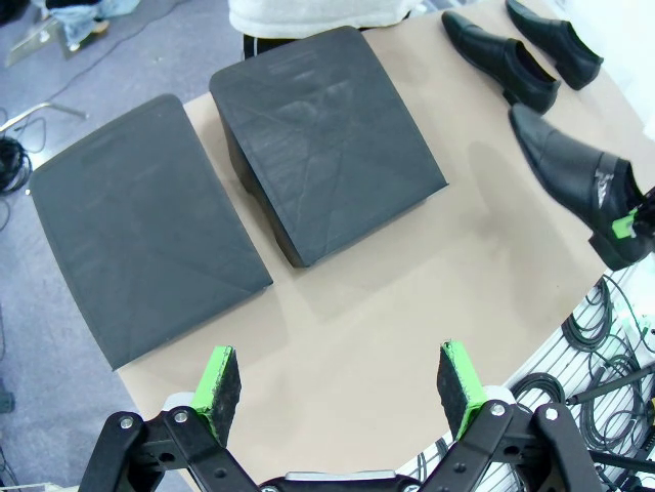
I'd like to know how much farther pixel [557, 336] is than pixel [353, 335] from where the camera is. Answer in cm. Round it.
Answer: Approximately 18 cm
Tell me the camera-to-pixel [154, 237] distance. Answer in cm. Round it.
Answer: Approximately 37 cm
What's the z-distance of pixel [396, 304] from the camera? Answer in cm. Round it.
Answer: Approximately 47 cm
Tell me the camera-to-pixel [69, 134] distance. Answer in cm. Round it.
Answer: Approximately 139 cm
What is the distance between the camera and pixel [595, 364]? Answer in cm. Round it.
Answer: Approximately 63 cm
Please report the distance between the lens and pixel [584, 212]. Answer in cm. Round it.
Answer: Approximately 38 cm
